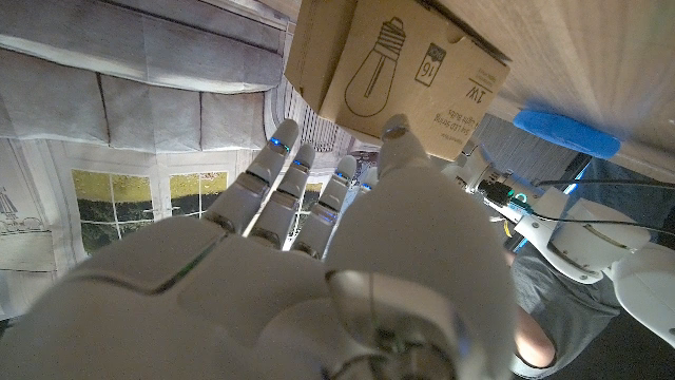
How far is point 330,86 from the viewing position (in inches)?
6.01

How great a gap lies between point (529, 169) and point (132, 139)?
208.6cm

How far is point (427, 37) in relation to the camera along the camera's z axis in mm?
155

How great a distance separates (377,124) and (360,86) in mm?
31

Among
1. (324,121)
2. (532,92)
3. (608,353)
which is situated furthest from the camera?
(608,353)

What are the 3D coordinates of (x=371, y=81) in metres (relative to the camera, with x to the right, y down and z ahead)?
(0.022, -0.072, 0.159)

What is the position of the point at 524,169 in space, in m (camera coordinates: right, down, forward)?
(1.292, -0.179, 1.628)

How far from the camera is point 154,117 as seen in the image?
53.8 centimetres

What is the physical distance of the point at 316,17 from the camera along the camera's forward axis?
17.9 cm

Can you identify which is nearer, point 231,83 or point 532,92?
point 532,92

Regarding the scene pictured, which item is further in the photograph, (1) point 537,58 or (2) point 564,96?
(2) point 564,96

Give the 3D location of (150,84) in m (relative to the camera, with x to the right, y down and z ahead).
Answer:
(-0.409, -0.225, 0.510)

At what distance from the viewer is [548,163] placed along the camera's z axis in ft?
5.037

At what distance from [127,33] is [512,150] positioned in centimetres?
201.0

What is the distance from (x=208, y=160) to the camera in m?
0.660

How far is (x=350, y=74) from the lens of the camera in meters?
0.151

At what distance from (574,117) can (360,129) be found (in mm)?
296

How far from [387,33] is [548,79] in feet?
0.495

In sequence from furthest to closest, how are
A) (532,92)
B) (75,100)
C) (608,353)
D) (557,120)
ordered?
(608,353)
(75,100)
(557,120)
(532,92)

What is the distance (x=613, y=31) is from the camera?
0.101m

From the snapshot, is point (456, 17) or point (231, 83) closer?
point (456, 17)

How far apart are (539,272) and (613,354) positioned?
0.954 m

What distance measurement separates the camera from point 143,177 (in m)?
0.585
